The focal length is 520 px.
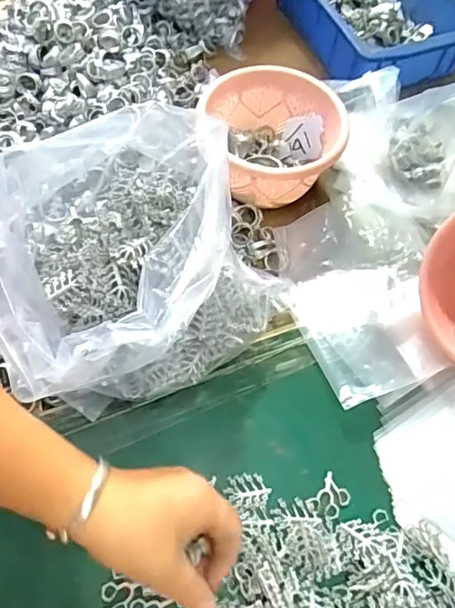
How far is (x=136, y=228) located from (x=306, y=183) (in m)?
0.211

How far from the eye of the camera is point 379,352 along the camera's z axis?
45.5 centimetres

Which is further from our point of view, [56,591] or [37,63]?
[37,63]

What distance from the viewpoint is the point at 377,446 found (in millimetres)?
433

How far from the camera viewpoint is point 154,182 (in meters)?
0.410

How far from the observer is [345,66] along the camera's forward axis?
2.052 feet

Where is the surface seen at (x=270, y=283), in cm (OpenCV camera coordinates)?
(4.1, -2.0, 49.7)

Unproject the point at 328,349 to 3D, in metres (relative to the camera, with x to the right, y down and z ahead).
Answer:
(0.089, 0.041, 0.459)

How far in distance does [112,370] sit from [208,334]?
0.106 metres

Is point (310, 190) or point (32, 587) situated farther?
point (310, 190)

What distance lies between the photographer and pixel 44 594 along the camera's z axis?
362 mm

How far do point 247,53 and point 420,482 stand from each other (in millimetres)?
548

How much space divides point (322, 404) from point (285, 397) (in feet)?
0.104

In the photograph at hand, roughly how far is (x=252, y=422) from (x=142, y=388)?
0.324ft

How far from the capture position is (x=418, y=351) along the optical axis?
45.6cm

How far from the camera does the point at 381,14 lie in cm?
70.1

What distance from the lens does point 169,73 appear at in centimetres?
61.1

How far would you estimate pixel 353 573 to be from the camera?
381 millimetres

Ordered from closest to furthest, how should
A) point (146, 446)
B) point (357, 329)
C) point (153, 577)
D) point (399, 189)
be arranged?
1. point (153, 577)
2. point (146, 446)
3. point (357, 329)
4. point (399, 189)

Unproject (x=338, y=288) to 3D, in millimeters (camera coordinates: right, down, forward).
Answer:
(106, -15, 498)

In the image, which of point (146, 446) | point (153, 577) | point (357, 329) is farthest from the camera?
point (357, 329)

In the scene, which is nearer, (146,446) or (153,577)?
(153,577)

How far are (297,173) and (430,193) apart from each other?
14.7cm
